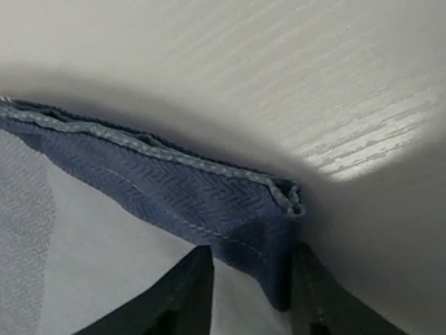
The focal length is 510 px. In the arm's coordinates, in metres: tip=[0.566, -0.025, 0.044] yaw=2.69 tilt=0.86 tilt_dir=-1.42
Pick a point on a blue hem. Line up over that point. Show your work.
Blue hem: pixel (241, 196)
Going straight down, the gripper lands at: (251, 253)
Gap right in the image: about 0.002 m
Gap up in the image: about 0.017 m
Image right, in the arm's axes = (cos(yaw), sin(yaw)) = (cos(2.69), sin(2.69)) = (-0.900, 0.436)
Image up, in the arm's axes = (-sin(yaw), cos(yaw)) = (-0.436, -0.900)
Move = gap right * image right + gap up * image up = 0.002 * (-0.900, 0.436) + 0.017 * (-0.436, -0.900) = (-0.009, -0.014) m
New position = tip + move = (0.566, -0.025) + (-0.009, -0.014) = (0.557, -0.039) m
Length of the move = sqrt((-0.009)^2 + (-0.014)^2) = 0.017 m
Lined up before moving (within 0.02 m)? 0.017 < 0.02, so yes
